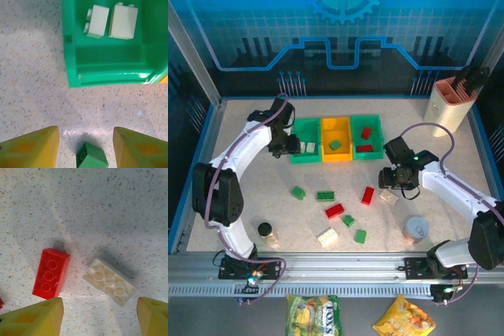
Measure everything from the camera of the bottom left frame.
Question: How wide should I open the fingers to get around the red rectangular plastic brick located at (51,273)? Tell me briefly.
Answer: I'd put it at 3.5 cm.

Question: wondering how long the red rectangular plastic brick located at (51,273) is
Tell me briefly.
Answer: It measures roughly 6.7 cm.

